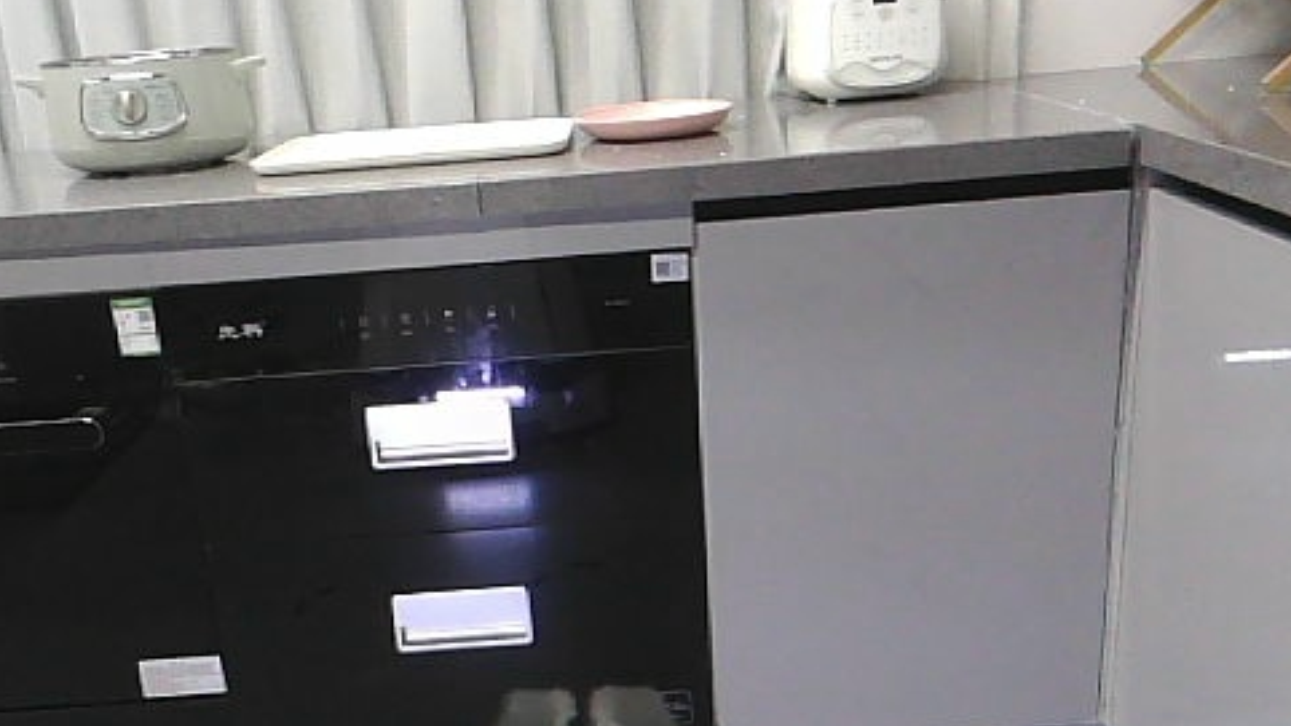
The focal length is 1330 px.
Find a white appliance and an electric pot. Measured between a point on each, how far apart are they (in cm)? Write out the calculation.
White appliance: pixel (866, 30), depth ~ 175.0 cm
Electric pot: pixel (170, 108), depth ~ 160.0 cm
Gap across the image ~ 87.8 cm
Depth gap = 175.0 - 160.0 = 15.0 cm
Straight-line distance = sqrt(gap across the image**2 + depth gap**2) = sqrt(87.8**2 + 15.0**2) = 89.1 cm
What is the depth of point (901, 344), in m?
1.464
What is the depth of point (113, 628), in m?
1.602
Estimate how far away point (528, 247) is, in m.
1.437
